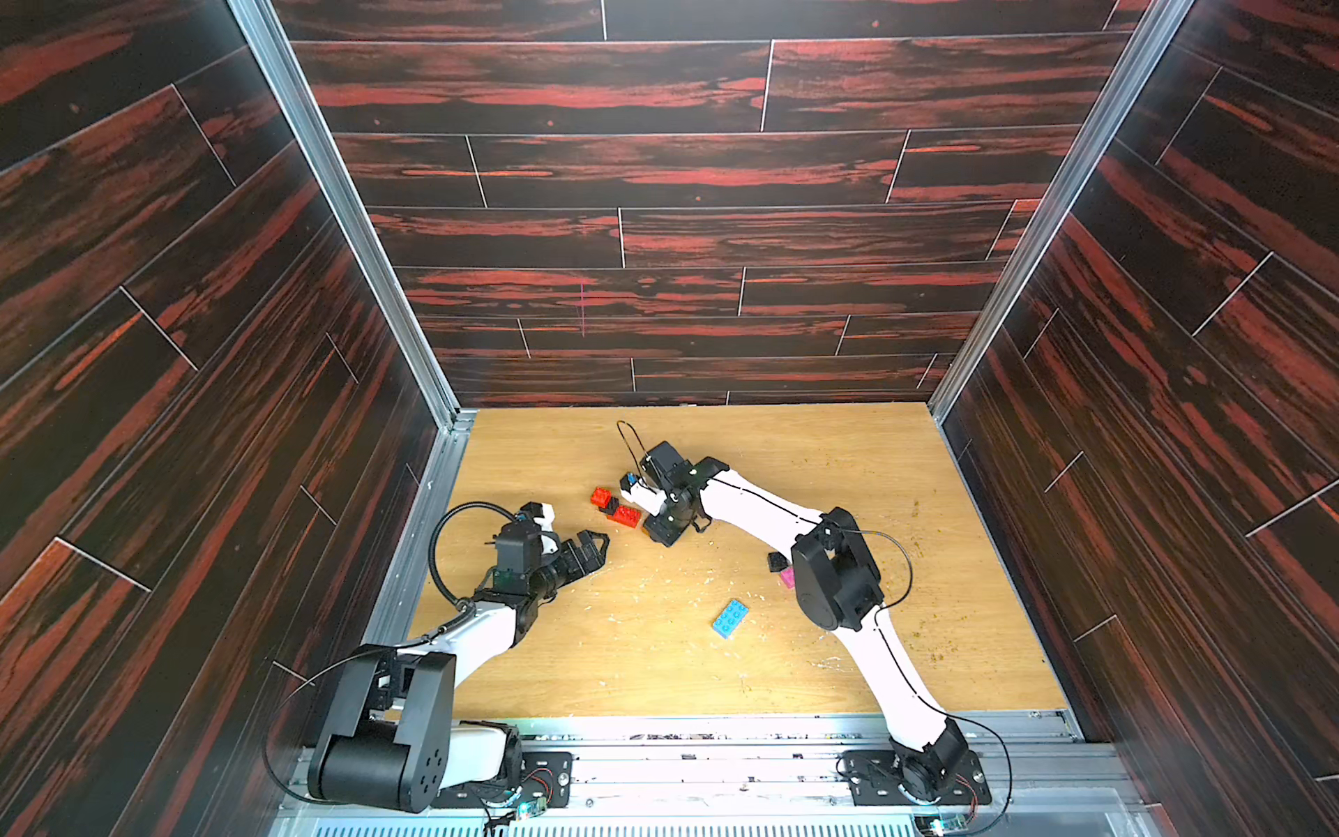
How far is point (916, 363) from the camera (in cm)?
116.6
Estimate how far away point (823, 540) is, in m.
0.647
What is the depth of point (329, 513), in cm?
83.2
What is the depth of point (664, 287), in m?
0.981
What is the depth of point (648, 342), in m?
1.085
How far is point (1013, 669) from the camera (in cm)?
86.3
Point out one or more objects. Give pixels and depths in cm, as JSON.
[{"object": "aluminium front rail", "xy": [777, 775], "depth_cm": 76.7}]
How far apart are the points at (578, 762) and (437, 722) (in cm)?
40.9
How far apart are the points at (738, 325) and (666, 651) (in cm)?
65.3
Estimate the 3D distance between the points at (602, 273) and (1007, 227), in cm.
72.9
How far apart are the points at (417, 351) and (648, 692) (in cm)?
82.2
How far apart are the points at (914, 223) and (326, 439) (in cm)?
106.1
